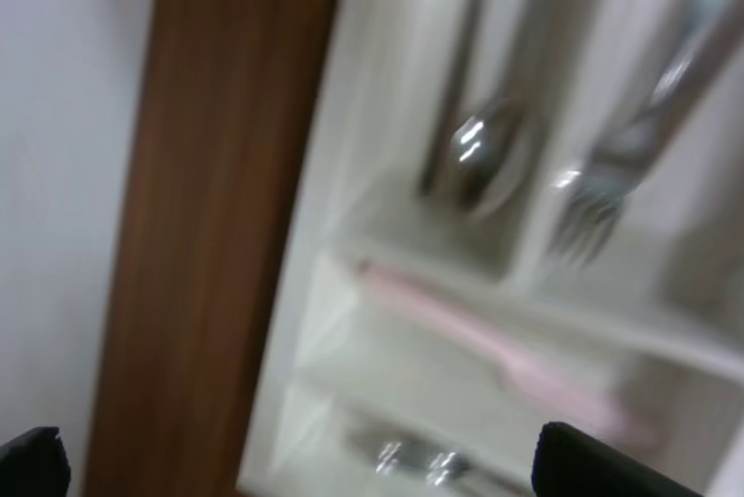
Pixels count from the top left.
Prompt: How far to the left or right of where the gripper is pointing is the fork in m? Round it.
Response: right: 0.15

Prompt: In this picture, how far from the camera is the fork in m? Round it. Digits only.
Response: 0.24

